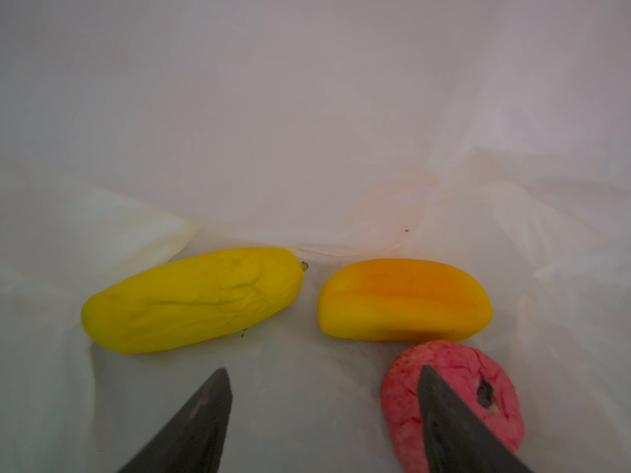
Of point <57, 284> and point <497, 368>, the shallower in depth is point <497, 368>.
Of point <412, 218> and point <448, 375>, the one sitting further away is point <412, 218>.
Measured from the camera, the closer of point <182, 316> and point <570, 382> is point <182, 316>.
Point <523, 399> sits 19.3 cm from the camera.
